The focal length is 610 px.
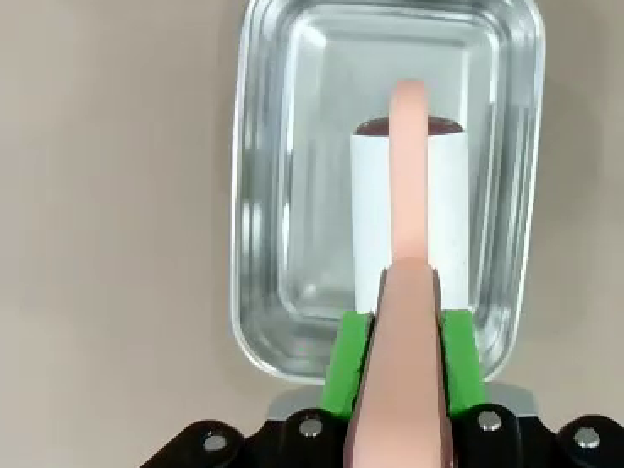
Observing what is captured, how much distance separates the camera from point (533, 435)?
10.2 centimetres

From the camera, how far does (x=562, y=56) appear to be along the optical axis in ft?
0.916

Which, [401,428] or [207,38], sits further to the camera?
[207,38]

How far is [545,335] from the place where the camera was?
0.309 metres

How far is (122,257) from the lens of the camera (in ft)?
1.094

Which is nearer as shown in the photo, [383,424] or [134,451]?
[383,424]

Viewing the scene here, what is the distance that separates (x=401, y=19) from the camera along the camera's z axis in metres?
0.285

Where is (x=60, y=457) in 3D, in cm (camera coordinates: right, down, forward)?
(-17.1, 14.9, 37.1)

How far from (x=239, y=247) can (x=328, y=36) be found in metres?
0.113

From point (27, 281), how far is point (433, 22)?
27.4 centimetres

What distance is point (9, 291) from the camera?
0.350 m

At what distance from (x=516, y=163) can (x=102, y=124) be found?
0.708 ft

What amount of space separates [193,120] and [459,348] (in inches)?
8.71

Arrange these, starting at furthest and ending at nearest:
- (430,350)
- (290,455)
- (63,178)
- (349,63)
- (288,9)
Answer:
(63,178) > (349,63) > (288,9) > (430,350) > (290,455)

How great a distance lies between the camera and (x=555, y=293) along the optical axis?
0.304m

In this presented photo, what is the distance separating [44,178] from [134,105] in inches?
2.80

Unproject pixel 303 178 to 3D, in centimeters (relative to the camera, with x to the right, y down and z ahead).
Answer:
(-0.4, -2.8, 30.5)

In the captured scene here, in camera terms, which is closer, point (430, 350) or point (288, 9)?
point (430, 350)

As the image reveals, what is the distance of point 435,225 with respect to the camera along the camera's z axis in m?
0.194

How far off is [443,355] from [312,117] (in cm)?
19.3

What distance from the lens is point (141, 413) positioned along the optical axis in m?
0.353

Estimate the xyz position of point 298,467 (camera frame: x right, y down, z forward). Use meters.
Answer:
(-0.003, 0.038, 0.097)

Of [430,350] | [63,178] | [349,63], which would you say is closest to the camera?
[430,350]
